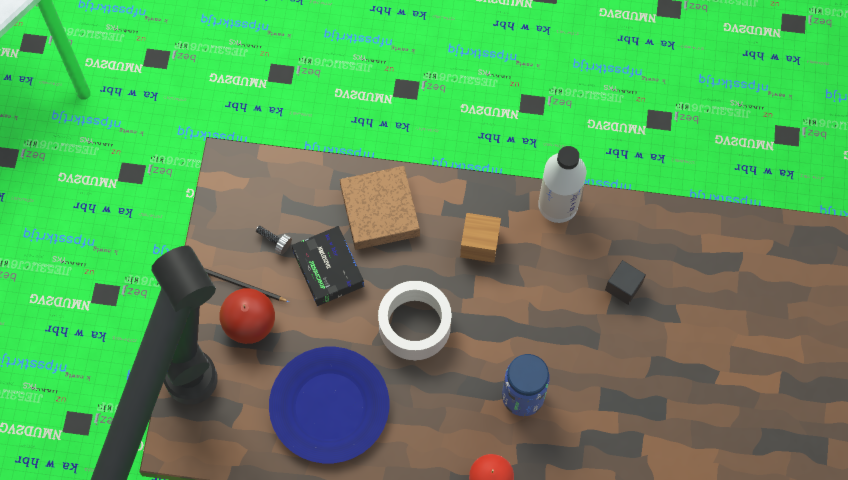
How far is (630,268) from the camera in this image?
2.29 metres

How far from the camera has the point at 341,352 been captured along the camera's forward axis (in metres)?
2.27

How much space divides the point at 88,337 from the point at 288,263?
1006 millimetres

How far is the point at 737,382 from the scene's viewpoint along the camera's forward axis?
2.27m

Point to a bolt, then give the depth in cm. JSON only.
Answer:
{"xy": [279, 241], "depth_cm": 230.9}

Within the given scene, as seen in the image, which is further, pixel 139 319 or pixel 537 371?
pixel 139 319

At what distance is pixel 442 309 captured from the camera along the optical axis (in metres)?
2.25

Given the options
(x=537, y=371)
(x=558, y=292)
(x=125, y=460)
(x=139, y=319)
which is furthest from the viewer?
(x=139, y=319)

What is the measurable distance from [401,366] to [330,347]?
0.340 feet

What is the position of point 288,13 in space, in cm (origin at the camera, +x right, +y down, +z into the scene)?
(-29.2, -48.8, 346.7)

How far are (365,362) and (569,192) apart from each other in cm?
37.2

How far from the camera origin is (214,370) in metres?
2.24

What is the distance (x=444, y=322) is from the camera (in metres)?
2.25

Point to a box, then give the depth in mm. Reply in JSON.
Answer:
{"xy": [379, 207], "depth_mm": 2327}

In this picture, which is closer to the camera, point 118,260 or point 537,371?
point 537,371

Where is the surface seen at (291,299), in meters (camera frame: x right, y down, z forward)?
(-0.190, 0.085, 2.308)

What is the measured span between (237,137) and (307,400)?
1216 mm

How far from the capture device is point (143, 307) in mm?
3225

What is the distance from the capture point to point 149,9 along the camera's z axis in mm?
3469
